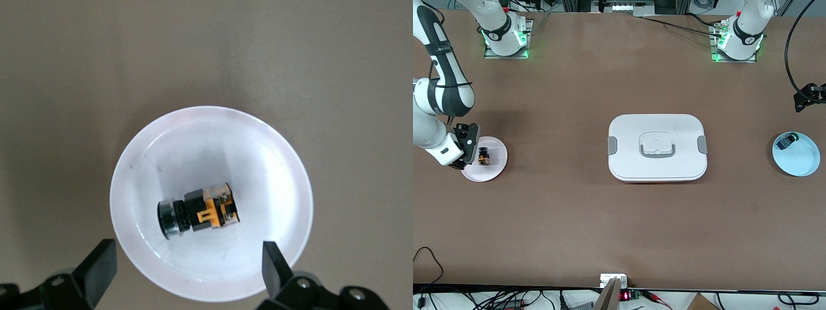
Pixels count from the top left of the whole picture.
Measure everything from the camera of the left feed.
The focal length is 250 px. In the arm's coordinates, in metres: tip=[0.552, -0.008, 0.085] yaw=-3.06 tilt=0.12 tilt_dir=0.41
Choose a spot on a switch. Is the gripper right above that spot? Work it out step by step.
Switch: at (200, 212)
Going straight down, the gripper lands at: (201, 217)
Error right in the image ~ -0.001 m
Error up in the image ~ 0.004 m
Image right, in the arm's axes = (cos(yaw), sin(yaw)) = (cos(-3.06), sin(-3.06)) = (-0.997, -0.082)
Image up, in the arm's axes = (-sin(yaw), cos(yaw)) = (0.082, -0.997)
Move = error right * image right + error up * image up = -0.001 * (-0.997, -0.082) + 0.004 * (0.082, -0.997) = (0.001, -0.004) m
Goal = tip + move = (0.552, -0.008) + (0.001, -0.004) = (0.553, -0.012) m
Length of the move = sqrt(0.001**2 + (-0.004)**2) = 0.004 m
Lined up (within 0.02 m)? 0.004 < 0.02, so yes
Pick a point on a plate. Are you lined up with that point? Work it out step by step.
Plate: at (193, 129)
Going straight down, the gripper lands at: (201, 217)
Error right in the image ~ -0.010 m
Error up in the image ~ 0.072 m
Image right, in the arm's axes = (cos(yaw), sin(yaw)) = (cos(-3.06), sin(-3.06)) = (-0.997, -0.082)
Image up, in the arm's axes = (-sin(yaw), cos(yaw)) = (0.082, -0.997)
Move = error right * image right + error up * image up = -0.010 * (-0.997, -0.082) + 0.072 * (0.082, -0.997) = (0.016, -0.071) m
Goal = tip + move = (0.552, -0.008) + (0.016, -0.071) = (0.568, -0.079) m
Length of the move = sqrt(0.016**2 + (-0.071)**2) = 0.073 m
Lined up (within 0.02 m)? 0.073 >= 0.02, so no
